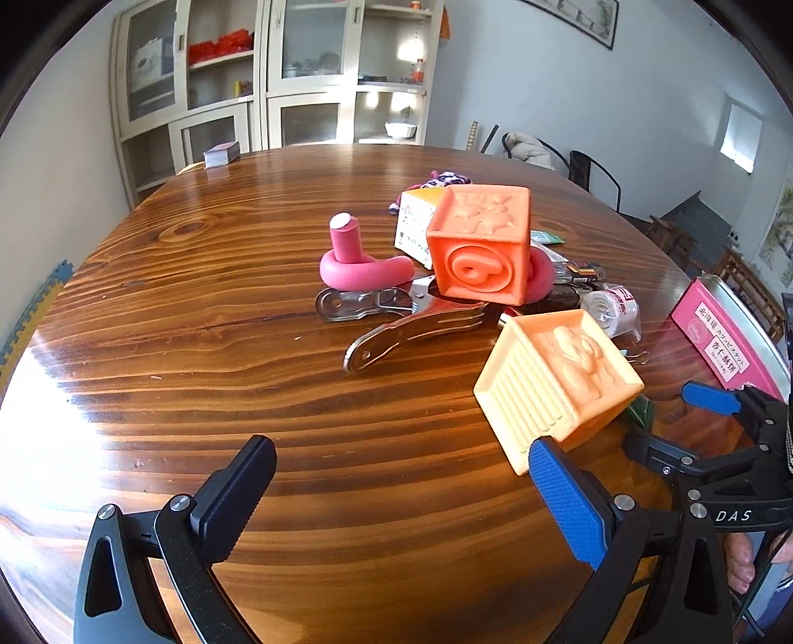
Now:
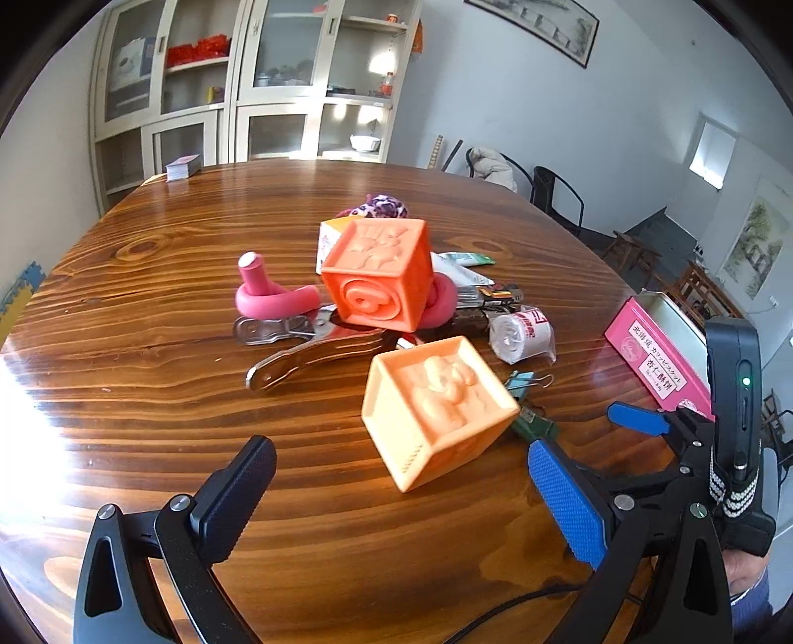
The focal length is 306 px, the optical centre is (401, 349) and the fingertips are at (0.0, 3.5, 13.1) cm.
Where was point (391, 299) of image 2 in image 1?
[504, 268]
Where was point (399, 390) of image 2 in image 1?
[540, 356]
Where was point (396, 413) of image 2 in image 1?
[530, 383]
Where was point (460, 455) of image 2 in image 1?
[588, 430]
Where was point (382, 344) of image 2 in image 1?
[483, 319]
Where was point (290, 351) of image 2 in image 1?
[394, 325]
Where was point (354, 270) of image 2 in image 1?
[466, 234]
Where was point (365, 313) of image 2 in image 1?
[469, 285]
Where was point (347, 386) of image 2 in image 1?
[452, 364]
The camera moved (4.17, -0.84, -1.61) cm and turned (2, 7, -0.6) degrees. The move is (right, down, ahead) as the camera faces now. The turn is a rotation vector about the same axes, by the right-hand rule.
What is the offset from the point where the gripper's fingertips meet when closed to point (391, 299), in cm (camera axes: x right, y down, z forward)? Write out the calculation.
Same point in image 1: (504, 268)
Lens distortion: too large to triangulate
Estimated depth ≈ 17.7 cm
Right of the camera = (x − centre x) × depth / focal length = (391 − 401) × 17.7 / 306 = -0.6 cm
Down from the camera = (y − centre y) × depth / focal length = (299 − 349) × 17.7 / 306 = -2.9 cm
Offset = (right, down, depth) − fingertips = (-0.6, -2.9, 17.7) − (0.0, 3.5, 13.1) = (-0.6, -6.4, 4.6) cm
If I closed now, would that point be between the fingertips? no
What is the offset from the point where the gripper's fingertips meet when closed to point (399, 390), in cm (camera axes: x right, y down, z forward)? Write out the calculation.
Same point in image 1: (540, 356)
Lens distortion: too large to triangulate
Estimated depth ≈ 13.0 cm
Right of the camera = (x − centre x) × depth / focal length = (399 − 401) × 13.0 / 306 = -0.1 cm
Down from the camera = (y − centre y) × depth / focal length = (390 − 349) × 13.0 / 306 = 1.7 cm
Offset = (right, down, depth) − fingertips = (-0.1, 1.7, 13.0) − (0.0, 3.5, 13.1) = (-0.1, -1.8, -0.1) cm
If I closed now, would that point be between the fingertips? maybe
